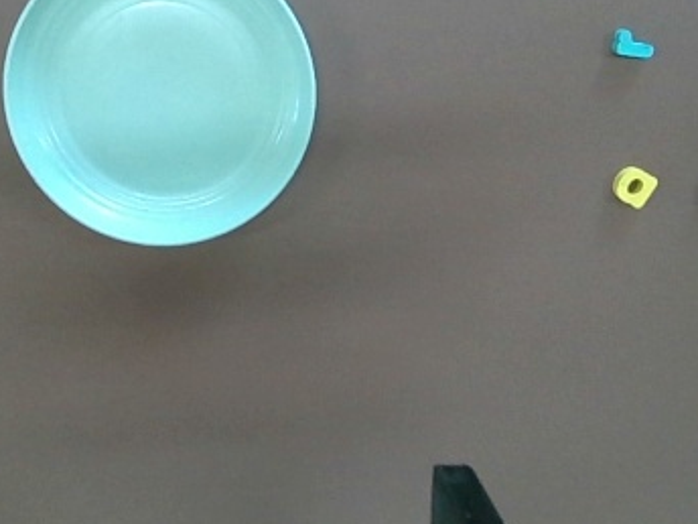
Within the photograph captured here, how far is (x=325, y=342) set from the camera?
0.582 metres

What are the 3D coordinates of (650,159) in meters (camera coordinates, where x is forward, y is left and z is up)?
(0.567, -0.206, 0.072)

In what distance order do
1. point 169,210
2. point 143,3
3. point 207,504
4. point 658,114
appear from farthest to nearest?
point 207,504 > point 658,114 > point 169,210 > point 143,3

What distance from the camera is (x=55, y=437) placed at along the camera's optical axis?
0.580 m

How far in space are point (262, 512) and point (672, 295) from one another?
1.135 feet

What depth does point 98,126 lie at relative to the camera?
1.650ft

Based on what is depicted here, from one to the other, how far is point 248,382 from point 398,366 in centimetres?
11.1

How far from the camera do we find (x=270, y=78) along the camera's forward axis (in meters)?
0.502

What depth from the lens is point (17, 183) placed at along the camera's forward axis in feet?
1.678

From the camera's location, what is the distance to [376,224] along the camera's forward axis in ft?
1.825

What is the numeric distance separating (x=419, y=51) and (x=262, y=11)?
0.108 metres

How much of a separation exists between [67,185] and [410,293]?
0.824 ft

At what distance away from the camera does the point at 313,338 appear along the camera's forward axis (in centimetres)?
57.9

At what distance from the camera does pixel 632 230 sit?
22.98 inches

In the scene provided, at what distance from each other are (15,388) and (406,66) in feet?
1.191

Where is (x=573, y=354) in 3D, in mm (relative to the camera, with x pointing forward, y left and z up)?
(611, -162, -66)

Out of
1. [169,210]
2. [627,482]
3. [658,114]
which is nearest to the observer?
[169,210]

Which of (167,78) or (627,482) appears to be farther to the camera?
(627,482)

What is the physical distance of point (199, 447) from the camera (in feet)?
1.962

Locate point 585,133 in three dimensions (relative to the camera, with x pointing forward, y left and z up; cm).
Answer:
(55.4, -16.0, 8.9)

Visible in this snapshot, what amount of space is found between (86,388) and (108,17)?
0.882 ft

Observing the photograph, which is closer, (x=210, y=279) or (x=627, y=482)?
(x=210, y=279)

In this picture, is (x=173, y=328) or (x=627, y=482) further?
(x=627, y=482)
